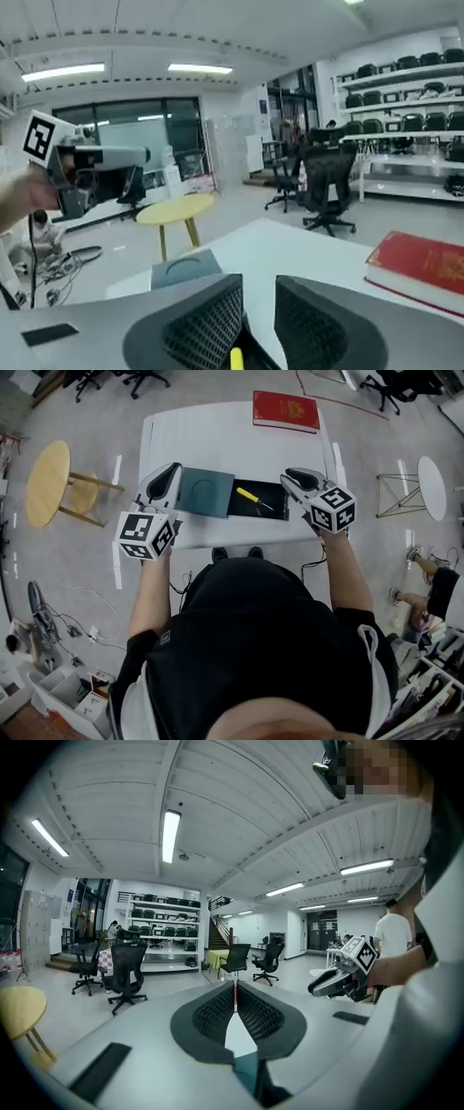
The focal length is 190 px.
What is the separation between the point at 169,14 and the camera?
1987mm

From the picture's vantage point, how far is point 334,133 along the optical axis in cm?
144.8

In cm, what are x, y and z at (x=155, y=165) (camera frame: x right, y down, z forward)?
(-202.0, -50.9, 495.7)

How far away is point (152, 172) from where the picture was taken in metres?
4.908

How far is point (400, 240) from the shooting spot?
0.352m

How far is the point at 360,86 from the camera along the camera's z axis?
8.244ft

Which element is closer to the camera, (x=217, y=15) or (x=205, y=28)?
(x=217, y=15)

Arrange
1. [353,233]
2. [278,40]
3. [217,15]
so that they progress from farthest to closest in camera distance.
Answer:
[278,40], [217,15], [353,233]

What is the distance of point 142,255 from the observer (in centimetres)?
239.7

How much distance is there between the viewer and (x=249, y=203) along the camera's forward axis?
11.825 feet

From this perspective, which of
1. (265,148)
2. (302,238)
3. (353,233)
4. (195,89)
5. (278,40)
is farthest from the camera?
(265,148)

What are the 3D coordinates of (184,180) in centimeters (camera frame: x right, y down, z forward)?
(-129.7, -12.0, 523.1)

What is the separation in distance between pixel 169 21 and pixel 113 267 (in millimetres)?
3288

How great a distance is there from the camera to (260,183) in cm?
474.7

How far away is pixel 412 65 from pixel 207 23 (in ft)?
9.762

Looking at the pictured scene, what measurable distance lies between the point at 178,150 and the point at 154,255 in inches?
134.45

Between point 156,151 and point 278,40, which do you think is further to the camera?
point 156,151

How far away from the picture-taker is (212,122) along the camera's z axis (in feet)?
15.883

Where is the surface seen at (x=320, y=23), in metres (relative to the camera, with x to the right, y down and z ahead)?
(1.336, -2.632, 2.331)

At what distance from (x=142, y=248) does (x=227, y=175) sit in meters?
3.000

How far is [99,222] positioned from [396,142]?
7825 millimetres

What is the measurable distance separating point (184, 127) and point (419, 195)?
17.801 feet

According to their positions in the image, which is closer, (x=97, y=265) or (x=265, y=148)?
(x=97, y=265)
